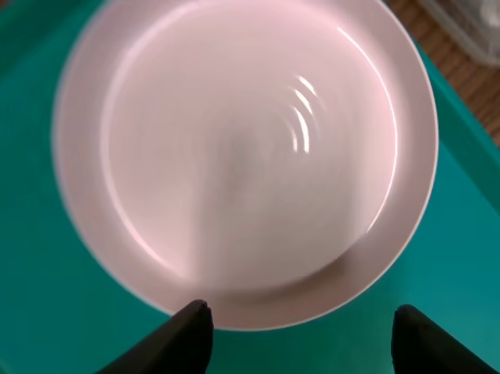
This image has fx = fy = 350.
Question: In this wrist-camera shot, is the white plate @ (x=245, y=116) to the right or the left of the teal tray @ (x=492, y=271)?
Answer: left

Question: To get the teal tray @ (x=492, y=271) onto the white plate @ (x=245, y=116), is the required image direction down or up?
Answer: up

